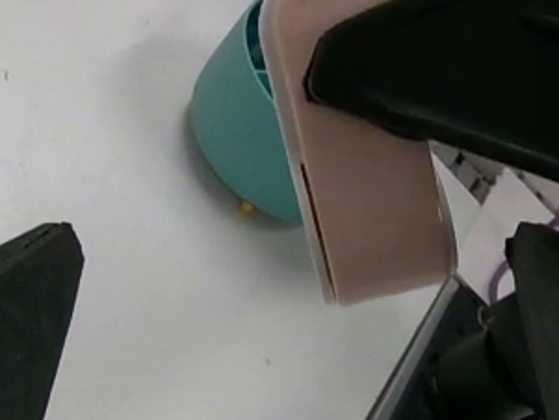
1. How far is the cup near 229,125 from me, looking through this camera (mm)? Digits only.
468
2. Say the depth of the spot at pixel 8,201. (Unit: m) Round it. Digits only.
0.41
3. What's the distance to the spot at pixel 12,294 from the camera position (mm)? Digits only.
122
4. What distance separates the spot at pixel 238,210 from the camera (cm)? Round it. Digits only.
51
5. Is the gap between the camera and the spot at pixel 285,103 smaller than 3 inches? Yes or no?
no
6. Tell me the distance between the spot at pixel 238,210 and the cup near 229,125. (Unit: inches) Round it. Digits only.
3
